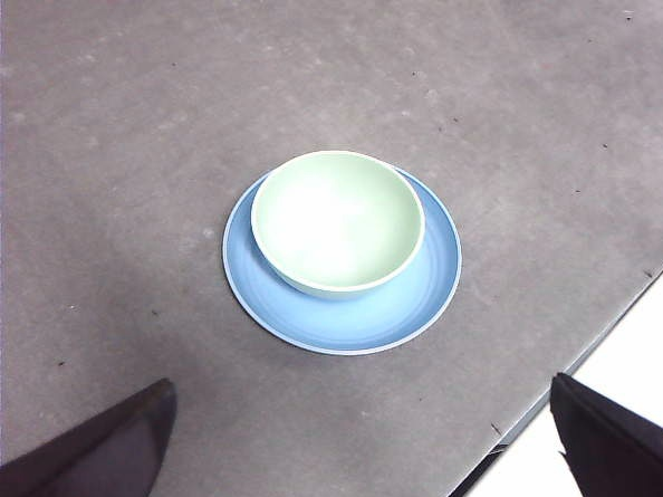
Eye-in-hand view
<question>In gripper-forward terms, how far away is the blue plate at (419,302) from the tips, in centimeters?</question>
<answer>27.9</answer>
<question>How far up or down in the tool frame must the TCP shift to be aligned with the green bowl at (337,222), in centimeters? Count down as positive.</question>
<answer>5.0</answer>
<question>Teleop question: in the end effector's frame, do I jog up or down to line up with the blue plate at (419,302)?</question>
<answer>down</answer>
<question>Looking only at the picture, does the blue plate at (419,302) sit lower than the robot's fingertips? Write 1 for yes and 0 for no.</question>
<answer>0</answer>
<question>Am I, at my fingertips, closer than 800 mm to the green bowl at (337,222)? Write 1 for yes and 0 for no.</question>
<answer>1</answer>
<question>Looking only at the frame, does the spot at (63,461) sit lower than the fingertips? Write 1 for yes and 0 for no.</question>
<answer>1</answer>
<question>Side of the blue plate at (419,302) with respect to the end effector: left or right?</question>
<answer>right</answer>
